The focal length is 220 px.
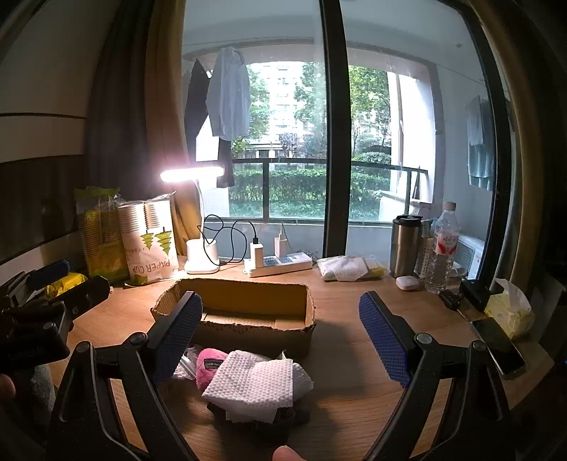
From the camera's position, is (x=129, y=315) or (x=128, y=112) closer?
(x=129, y=315)

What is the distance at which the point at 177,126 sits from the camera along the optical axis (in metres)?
0.533

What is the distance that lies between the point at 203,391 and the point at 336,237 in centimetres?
61.8

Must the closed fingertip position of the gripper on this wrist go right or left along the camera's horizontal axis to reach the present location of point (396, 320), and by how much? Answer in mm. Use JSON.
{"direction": "right", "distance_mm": 53}

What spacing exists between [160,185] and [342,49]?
760mm

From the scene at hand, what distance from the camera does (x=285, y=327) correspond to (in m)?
0.372

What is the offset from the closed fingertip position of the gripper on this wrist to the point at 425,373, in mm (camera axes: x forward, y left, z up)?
(-77, -50, -13)

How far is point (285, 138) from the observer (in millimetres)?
784

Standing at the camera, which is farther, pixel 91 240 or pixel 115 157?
pixel 115 157

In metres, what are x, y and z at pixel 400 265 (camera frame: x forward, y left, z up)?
(0.527, -0.329, -0.093)

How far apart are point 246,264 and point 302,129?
53.2cm

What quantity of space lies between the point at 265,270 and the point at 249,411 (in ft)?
1.410

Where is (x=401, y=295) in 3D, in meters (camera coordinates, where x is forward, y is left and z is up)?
(0.450, -0.291, -0.154)

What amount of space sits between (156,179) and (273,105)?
1.683ft

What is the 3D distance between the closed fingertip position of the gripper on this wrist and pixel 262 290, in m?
0.291

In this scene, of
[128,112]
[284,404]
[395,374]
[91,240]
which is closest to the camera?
[395,374]

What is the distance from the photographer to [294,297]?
40.4cm

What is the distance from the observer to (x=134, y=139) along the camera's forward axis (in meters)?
0.515

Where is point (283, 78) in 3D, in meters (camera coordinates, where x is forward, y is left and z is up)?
(0.706, -0.014, 0.604)

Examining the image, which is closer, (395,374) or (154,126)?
(395,374)

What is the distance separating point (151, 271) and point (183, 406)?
38.1 centimetres

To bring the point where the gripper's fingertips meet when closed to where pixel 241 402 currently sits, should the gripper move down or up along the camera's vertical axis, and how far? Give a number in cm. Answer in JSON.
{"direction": "down", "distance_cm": 13.5}

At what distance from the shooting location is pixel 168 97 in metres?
0.488

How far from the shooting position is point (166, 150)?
54.5 cm

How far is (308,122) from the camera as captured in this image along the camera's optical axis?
2.449 ft

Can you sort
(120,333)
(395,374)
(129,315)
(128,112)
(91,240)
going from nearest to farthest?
(395,374) < (120,333) < (129,315) < (91,240) < (128,112)

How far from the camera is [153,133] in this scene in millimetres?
521
